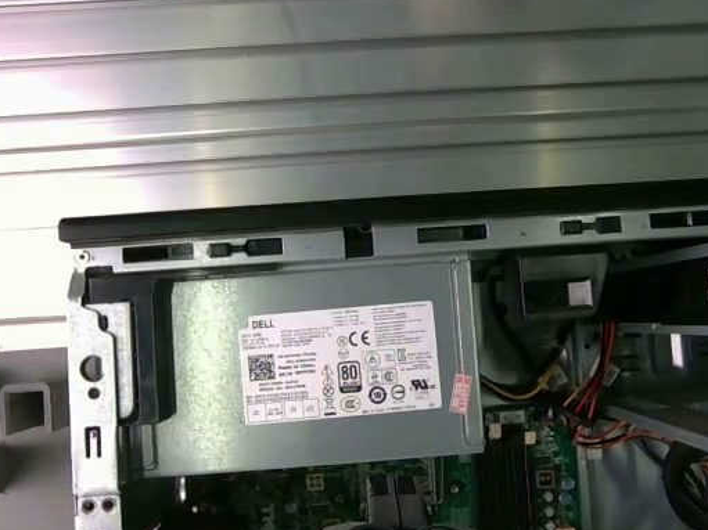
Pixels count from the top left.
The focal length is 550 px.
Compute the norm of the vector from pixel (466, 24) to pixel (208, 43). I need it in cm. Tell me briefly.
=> Between pixel (466, 24) and pixel (208, 43), the distance is 18.3cm.
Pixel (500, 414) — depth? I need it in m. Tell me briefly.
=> From the viewpoint of this photo, pixel (500, 414) is 0.350m away.
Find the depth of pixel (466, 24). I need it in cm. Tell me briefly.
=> The range from the camera to pixel (466, 24) is 39.7cm.
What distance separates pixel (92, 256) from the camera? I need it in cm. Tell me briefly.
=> In this image, the depth of pixel (92, 256) is roughly 20.7cm.
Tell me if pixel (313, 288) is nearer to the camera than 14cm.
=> no
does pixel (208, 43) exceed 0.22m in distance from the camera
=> yes
